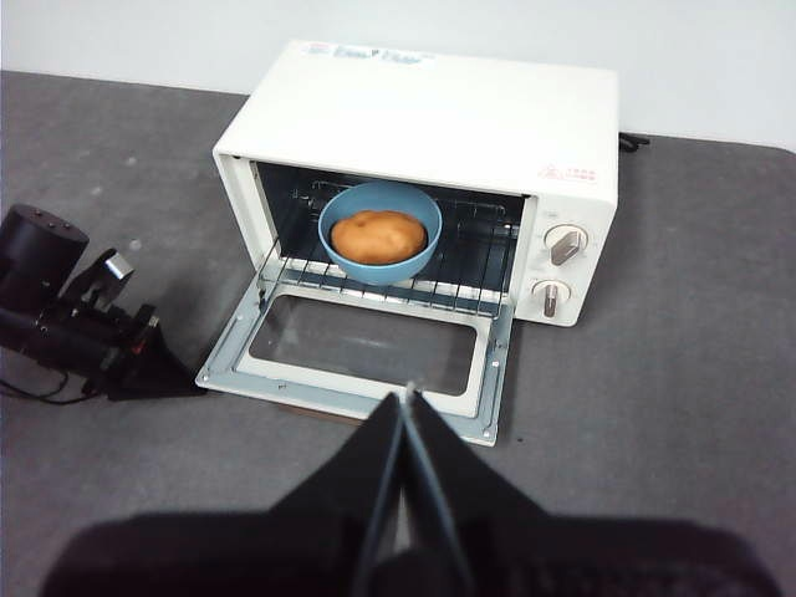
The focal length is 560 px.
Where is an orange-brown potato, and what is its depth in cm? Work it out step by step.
Position in the image: (379, 235)
Edge pixels: (330, 237), (425, 237)
Span in the image = 425 - 330 = 95 px
Real span ≈ 9.3 cm
Distance from the camera = focal length · real span / span in the image = 560 · 9.3 / 95 = 54.8 cm
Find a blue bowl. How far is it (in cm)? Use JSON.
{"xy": [379, 277], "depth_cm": 52.7}
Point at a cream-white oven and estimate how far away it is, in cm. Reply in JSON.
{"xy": [435, 112], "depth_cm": 53.4}
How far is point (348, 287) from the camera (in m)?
0.616
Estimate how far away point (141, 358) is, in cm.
50.9
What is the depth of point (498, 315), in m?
0.587
